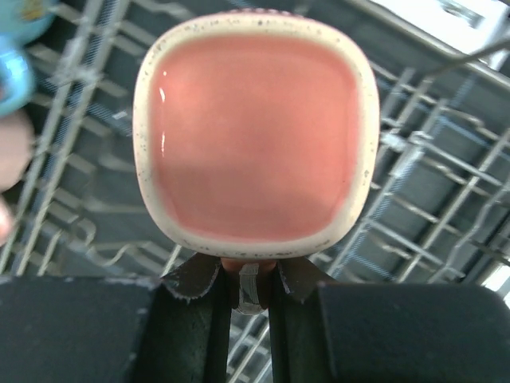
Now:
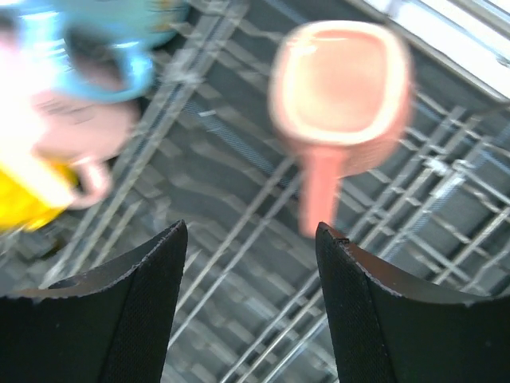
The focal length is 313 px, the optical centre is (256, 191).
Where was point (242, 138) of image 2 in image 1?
hidden
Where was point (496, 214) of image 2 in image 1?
[463, 185]
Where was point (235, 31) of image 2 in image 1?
[129, 7]
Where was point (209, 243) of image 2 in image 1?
[152, 265]
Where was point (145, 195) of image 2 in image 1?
[66, 222]
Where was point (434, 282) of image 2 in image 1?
[405, 269]
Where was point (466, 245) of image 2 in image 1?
[435, 224]
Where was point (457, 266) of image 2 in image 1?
[426, 249]
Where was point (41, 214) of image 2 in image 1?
out of view
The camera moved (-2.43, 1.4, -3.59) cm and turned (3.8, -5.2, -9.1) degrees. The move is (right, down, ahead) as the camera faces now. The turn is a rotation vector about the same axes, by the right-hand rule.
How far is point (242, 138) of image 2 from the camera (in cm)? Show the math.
Same point in image 1: hidden, so can't triangulate
Depth: about 24.6 cm
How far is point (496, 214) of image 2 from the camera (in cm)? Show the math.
Same point in image 1: (463, 185)
Lens distortion: small
Corrected for the turn = (463, 185) rotated by (-3.8, 5.2, 9.1) degrees = (504, 244)
Parallax in y = 244 - 214 = 30 px
Pixels from centre = 244 - 191 = 53 px
Depth = (focal length * move down - pixels from centre * move ahead) / parallax = (313 * 1.4 - 53 * (-3.59)) / 30 = (438.2 - (-190.27)) / 30 = 628.47 / 30 = 20.9 cm
